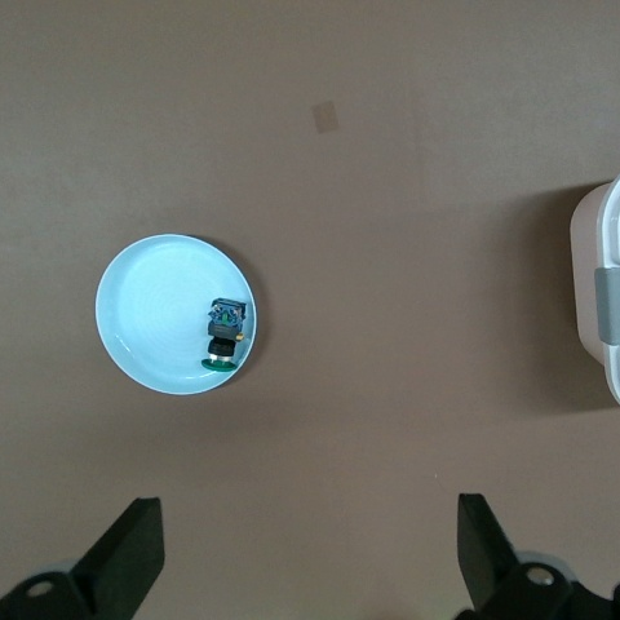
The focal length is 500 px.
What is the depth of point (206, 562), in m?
0.64
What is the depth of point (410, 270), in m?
0.56
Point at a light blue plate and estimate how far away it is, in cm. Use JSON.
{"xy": [158, 289], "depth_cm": 57.5}
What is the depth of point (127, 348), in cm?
58.8
